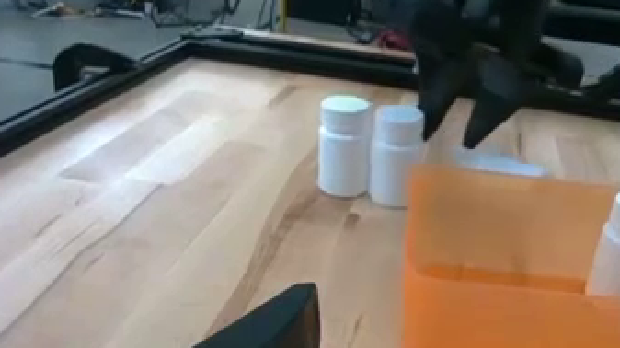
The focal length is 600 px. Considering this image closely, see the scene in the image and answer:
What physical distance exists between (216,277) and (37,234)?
0.399 ft

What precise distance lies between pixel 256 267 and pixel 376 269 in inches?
2.88

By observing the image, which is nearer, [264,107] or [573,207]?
[573,207]

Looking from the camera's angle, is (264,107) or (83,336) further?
(264,107)

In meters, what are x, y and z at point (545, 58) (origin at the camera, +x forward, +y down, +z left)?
(0.420, -0.086, -0.173)

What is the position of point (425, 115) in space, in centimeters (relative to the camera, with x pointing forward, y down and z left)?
(42.1, -4.2, -8.3)

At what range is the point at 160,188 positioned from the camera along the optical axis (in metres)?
0.462

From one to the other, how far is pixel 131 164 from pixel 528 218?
0.306m

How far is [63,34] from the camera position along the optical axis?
3399 mm

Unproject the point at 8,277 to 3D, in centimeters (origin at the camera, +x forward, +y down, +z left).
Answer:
(36.6, 5.9, 16.6)

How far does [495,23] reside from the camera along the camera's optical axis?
38.1 cm

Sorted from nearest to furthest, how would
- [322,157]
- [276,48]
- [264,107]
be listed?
[322,157]
[264,107]
[276,48]

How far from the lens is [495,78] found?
0.408m

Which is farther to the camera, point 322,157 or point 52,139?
point 52,139

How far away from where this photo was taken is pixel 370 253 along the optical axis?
15.20 inches

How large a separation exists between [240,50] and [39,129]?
0.943ft

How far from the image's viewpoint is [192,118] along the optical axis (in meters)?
0.580

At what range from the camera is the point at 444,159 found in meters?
0.516

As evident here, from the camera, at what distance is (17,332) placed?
0.324 meters

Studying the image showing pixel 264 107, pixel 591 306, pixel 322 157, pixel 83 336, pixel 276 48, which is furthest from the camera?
pixel 276 48

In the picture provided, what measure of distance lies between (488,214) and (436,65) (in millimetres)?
109

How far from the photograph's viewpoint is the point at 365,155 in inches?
17.47

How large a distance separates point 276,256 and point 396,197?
10.7cm
